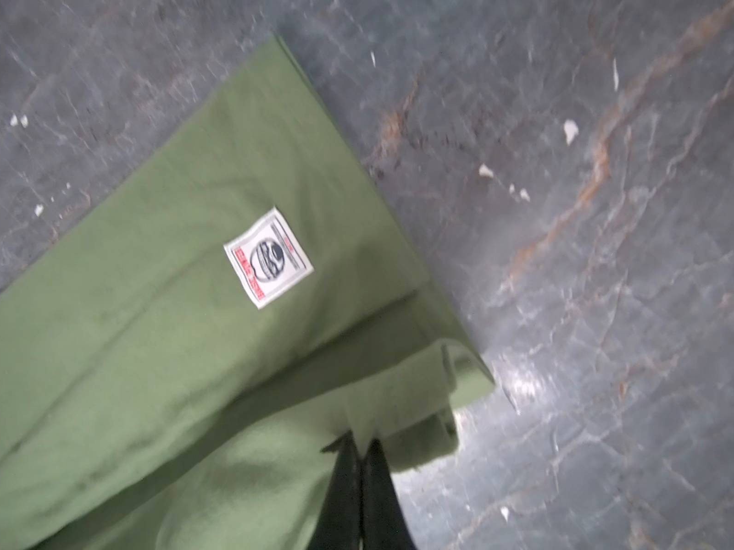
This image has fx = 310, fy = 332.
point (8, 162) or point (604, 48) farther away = point (8, 162)
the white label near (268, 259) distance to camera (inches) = 7
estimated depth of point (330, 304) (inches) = 7
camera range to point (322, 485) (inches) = 6
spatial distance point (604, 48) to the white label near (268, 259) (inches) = 8
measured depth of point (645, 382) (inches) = 7
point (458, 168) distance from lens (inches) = 7
